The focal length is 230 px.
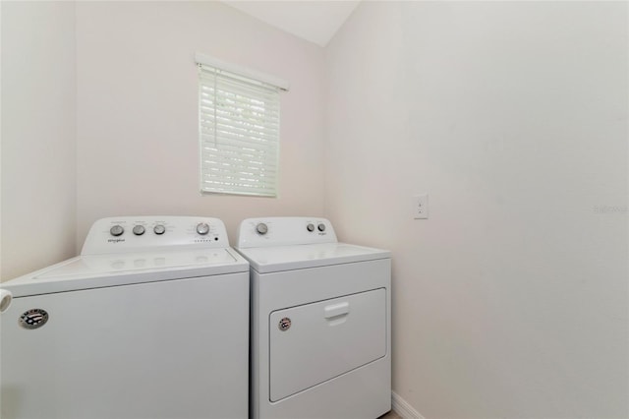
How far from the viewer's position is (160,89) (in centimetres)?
137

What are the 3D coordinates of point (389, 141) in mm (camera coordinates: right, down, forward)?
(423, -385, 1272)

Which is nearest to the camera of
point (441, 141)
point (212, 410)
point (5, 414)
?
point (5, 414)

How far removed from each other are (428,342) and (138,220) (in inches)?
60.4

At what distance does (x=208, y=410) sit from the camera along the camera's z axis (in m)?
0.77

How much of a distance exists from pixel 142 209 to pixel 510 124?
1.79 m

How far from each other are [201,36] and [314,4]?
0.78 meters

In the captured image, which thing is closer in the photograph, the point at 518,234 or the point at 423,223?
the point at 518,234

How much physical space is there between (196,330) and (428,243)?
3.29ft

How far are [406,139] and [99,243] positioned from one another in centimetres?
156

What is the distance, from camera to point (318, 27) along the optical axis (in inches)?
67.9

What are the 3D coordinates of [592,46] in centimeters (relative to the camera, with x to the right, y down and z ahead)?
(77, -45, 63)

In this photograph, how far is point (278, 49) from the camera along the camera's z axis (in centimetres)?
174

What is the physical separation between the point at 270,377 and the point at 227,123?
4.79 feet

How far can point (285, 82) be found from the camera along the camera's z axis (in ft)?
5.68

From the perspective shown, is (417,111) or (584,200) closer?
(584,200)

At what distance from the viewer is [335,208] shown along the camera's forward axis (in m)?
1.77

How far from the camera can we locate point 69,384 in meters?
0.62

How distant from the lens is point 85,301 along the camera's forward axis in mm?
637

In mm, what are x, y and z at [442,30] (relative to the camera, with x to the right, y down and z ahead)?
(572, -796, 1008)

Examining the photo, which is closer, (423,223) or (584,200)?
(584,200)

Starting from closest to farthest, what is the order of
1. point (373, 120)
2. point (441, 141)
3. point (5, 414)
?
1. point (5, 414)
2. point (441, 141)
3. point (373, 120)

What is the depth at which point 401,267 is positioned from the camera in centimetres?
117
